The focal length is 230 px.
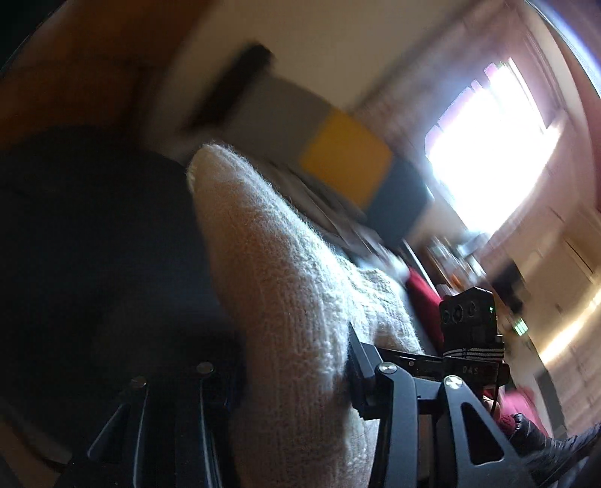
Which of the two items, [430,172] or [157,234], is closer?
[157,234]

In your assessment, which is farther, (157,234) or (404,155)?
(404,155)

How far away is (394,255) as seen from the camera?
111.8 centimetres

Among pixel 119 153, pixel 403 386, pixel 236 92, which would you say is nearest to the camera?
pixel 403 386

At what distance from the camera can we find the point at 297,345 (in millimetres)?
85

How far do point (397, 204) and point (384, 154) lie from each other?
27.7cm

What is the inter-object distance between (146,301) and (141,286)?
0.02 meters

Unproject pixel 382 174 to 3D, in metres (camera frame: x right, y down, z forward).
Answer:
(0.436, -0.433, 1.044)

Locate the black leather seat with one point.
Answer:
(94, 244)

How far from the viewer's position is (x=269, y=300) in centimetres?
9.1

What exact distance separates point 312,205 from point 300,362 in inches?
32.42

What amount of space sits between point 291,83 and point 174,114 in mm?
634

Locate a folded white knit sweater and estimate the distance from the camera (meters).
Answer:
(285, 300), 0.091 meters

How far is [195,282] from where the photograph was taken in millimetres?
268

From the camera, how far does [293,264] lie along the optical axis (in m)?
0.10

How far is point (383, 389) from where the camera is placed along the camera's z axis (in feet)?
0.25

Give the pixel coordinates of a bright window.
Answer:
(488, 149)

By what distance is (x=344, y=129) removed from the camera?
3.047ft

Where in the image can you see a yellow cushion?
(346,165)

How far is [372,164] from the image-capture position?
101.5cm

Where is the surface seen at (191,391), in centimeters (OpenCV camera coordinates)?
(-3.7, 4.7, 6.6)

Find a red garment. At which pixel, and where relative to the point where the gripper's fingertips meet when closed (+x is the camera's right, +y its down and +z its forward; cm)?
[424, 300], offset (39.7, 8.8, 49.5)
